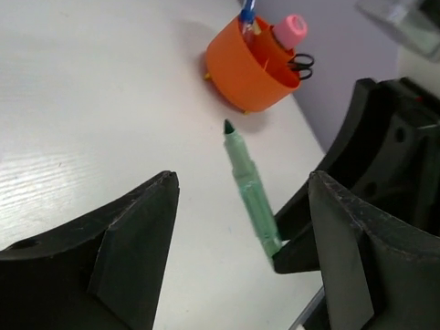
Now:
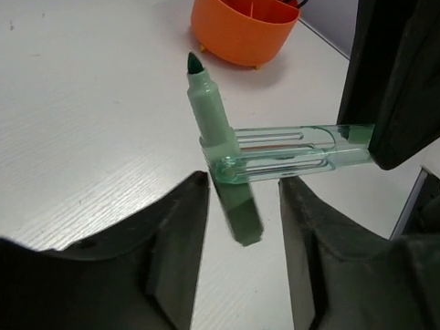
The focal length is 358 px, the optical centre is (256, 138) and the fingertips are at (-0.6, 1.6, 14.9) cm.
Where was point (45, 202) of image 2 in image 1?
[27, 151]
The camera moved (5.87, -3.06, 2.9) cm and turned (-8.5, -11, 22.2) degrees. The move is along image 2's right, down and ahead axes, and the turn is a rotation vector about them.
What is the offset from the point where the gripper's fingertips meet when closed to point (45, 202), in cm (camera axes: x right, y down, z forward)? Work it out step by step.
In image 1: (27, 151)
Lens distortion: small
With the camera's turn undone = (27, 151) rotated by (8.5, 11, -22.2) degrees = (124, 165)
Shift in x = 124 − 45 = 79 px
Pixels from centre = 124 − 256 = -132 px
Depth = (focal length × move right − pixels from centre × move ahead) ÷ shift = (358 × 5.87 − (-132) × 2.9) ÷ 79 = (2101.46 − (-382.8)) ÷ 79 = 2484.26 ÷ 79 = 31.4 cm
Right of the camera ≈ -18.7 cm
Down from the camera ≈ 5.7 cm
From the fingertips = (right, down, depth) − fingertips = (-18.7, 5.7, 31.4) − (-0.6, 1.6, 14.9) = (-18.1, 4.1, 16.5) cm
Between the fingers? no
